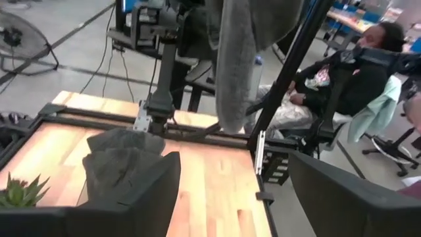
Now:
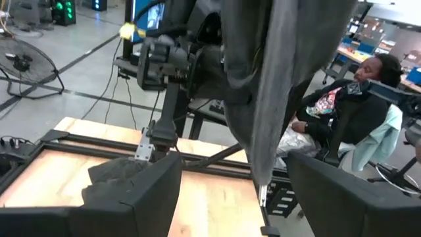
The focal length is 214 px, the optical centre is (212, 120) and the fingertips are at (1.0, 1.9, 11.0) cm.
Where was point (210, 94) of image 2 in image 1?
[199, 53]
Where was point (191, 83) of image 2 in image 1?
[181, 44]
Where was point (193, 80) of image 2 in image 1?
[182, 41]
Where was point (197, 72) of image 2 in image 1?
[186, 33]
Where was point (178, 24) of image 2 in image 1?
out of view
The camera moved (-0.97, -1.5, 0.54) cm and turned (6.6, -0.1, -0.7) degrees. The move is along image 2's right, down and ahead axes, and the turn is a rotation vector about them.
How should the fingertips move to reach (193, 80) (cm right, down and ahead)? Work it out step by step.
Same point in image 1: (182, 41)
Lens distortion: small, but the point shifts too little to triangulate reliably
Depth ≈ 26.2 cm
Right of the camera = (x − centre x) × depth / focal length = (193 − 212) × 26.2 / 214 = -2.3 cm
Down from the camera = (y − centre y) × depth / focal length = (80 − 120) × 26.2 / 214 = -4.9 cm
From the fingertips = (right, down, depth) − fingertips = (-2.3, -4.9, 26.2) − (1.0, 1.9, 11.0) = (-3.3, -6.8, 15.2) cm
Between the fingers? no
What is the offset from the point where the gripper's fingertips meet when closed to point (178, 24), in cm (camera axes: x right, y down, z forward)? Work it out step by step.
Same point in image 1: out of view, so can't triangulate
Depth ≈ 31.0 cm
Right of the camera ≈ -4.9 cm
Down from the camera ≈ -14.1 cm
From the fingertips = (right, down, depth) − fingertips = (-4.9, -14.1, 31.0) − (1.0, 1.9, 11.0) = (-5.9, -16.0, 20.0) cm
Between the fingers? no
